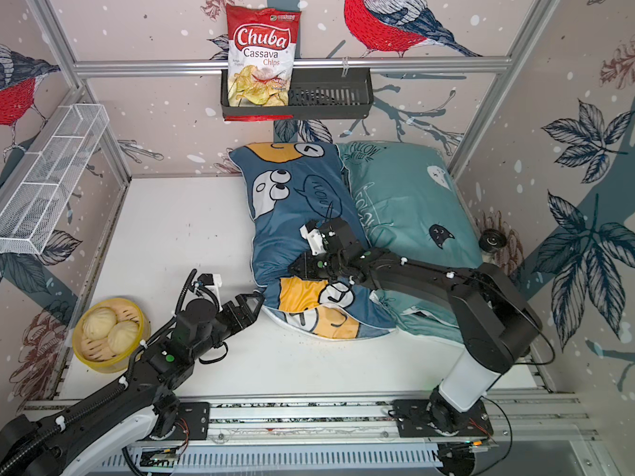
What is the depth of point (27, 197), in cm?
74.7
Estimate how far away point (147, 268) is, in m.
1.010
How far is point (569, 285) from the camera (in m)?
0.779
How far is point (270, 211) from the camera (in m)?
0.956
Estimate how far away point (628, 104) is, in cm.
63.4
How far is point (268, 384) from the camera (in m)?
0.812
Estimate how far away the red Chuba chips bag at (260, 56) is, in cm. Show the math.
Real size ≈ 23.8 cm
Edges: (257, 106), (263, 7)
Size in pixels = √((263 - 257)² + (106 - 7)²) = 99 px
Focal length ≈ 340 px
Depth = focal length × real size / size in pixels = 340 × 23.8 / 99 = 81.7 cm
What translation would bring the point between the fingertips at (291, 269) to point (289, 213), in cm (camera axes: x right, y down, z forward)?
-0.3, -14.6, 4.2
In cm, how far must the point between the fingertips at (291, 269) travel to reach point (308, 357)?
21.5
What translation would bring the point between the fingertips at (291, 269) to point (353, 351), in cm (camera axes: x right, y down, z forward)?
15.1, 19.5, -4.7
